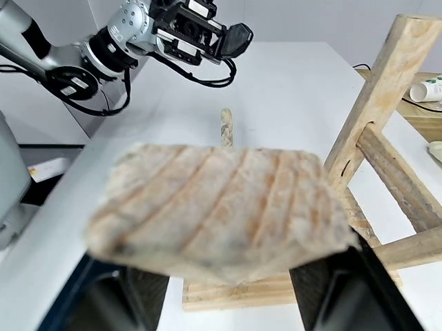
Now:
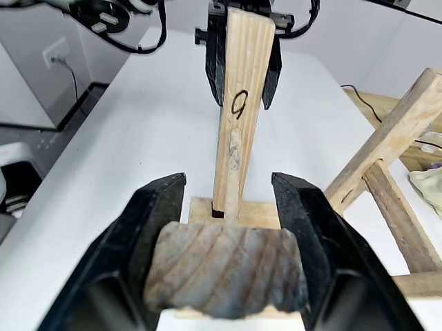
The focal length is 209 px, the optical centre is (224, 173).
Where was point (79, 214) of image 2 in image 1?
[92, 202]
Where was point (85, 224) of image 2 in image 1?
[97, 210]
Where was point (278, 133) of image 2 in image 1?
[279, 118]
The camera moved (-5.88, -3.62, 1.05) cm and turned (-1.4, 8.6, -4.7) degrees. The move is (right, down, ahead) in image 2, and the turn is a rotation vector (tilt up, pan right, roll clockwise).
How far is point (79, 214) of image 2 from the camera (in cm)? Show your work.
In image 1: (92, 202)
Lens distortion: small
With the camera's turn undone = (92, 202) rotated by (1.4, -8.6, 4.7) degrees = (42, 186)
Shift in x = 42 - 79 = -37 px
Pixels from centre = 42 - 224 = -182 px
Depth = (focal length · move right - pixels from centre · move ahead) / shift = (209 · (-5.88) - (-182) · 1.05) / (-37) = (-1228.92 - (-191.1)) / (-37) = -1037.82 / (-37) = 28.0 cm
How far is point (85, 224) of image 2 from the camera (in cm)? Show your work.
In image 1: (97, 210)
Lens distortion: small
With the camera's turn undone = (97, 210) rotated by (1.4, -8.6, 4.7) degrees = (47, 196)
Shift in x = 47 - 85 = -38 px
Pixels from centre = 47 - 224 = -177 px
Depth = (focal length · move right - pixels from centre · move ahead) / shift = (209 · (-5.88) - (-177) · 1.05) / (-38) = (-1228.92 - (-185.85)) / (-38) = -1043.07 / (-38) = 27.4 cm
